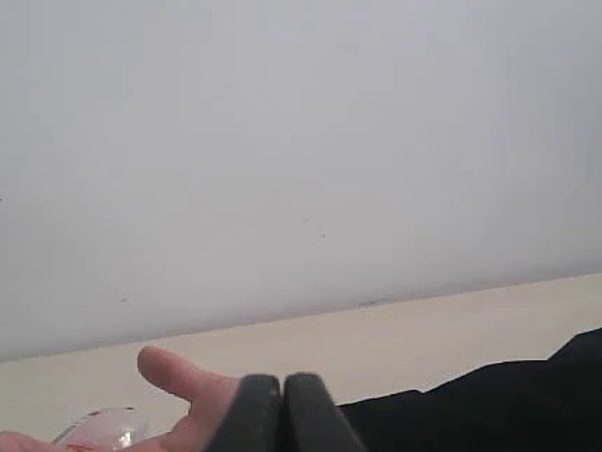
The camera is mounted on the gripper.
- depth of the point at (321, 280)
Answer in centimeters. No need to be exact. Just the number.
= 72
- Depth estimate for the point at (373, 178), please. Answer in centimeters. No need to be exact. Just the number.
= 69
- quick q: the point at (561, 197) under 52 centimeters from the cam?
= no
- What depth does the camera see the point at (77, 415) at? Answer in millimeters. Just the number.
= 586
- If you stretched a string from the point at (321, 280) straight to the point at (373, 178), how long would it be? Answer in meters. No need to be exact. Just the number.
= 0.12
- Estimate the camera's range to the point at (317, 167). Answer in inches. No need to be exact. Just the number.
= 27
